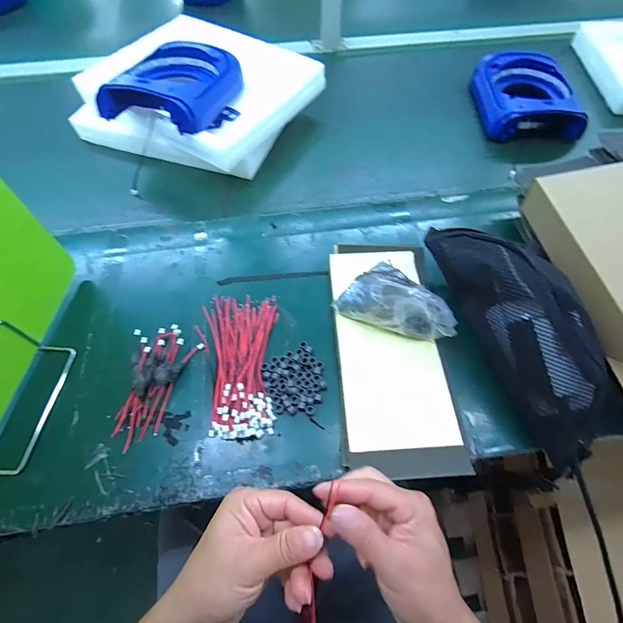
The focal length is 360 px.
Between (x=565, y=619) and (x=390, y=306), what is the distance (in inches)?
25.98

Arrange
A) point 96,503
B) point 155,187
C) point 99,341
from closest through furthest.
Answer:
point 96,503 → point 99,341 → point 155,187

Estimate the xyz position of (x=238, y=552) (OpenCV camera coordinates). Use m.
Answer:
(-0.050, 0.166, 0.250)

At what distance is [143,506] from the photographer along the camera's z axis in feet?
1.204

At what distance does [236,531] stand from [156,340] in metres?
0.270

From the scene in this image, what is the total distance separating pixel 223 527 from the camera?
0.262 m

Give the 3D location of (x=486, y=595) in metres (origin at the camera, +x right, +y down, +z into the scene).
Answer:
(0.376, 0.611, 0.778)

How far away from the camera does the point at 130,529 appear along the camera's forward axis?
969mm

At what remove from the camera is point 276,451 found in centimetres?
39.3

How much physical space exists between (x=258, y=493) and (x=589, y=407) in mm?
325

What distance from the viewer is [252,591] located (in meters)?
0.243

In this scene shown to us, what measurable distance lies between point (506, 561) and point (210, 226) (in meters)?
0.864

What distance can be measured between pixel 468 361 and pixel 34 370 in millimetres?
538

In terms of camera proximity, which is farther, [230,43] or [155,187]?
[230,43]

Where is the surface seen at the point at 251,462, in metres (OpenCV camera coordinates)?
(-0.064, 0.162, 0.389)

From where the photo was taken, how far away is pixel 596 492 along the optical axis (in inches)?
37.15

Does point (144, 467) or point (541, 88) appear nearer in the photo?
point (144, 467)

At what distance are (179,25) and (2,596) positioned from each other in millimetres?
1327

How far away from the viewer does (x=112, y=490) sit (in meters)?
0.375

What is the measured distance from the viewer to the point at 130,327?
46.5 centimetres

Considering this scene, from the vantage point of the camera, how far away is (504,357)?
428 millimetres

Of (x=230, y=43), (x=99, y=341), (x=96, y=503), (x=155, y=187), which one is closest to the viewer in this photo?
(x=96, y=503)
